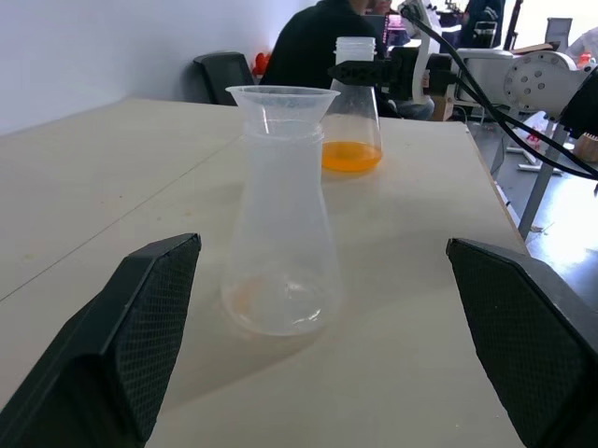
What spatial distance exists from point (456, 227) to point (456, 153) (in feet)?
0.748

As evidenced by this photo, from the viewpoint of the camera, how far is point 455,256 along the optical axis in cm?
10.0

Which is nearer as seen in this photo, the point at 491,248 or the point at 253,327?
the point at 491,248

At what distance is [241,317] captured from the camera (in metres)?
0.236

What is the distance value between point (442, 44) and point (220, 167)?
29.0 cm

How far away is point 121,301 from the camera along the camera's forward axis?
2.48 inches

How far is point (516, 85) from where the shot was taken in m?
0.332

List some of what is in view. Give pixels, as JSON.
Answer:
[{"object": "clear funnel", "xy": [282, 104]}, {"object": "frosted plastic bottle", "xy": [281, 234]}]

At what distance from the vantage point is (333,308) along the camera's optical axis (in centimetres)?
24.4

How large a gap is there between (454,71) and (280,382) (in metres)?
0.318

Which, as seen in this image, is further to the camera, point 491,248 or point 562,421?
point 491,248

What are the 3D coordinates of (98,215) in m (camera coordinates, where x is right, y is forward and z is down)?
(-0.202, 0.368, -0.010)

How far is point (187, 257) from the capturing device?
0.301ft

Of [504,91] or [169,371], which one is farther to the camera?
[504,91]

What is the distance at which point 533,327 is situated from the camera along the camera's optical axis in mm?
66

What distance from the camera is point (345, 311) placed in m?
0.242

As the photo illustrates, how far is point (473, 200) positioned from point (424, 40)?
0.169 meters

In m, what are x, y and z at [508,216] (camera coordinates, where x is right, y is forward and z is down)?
(0.207, 0.361, -0.009)
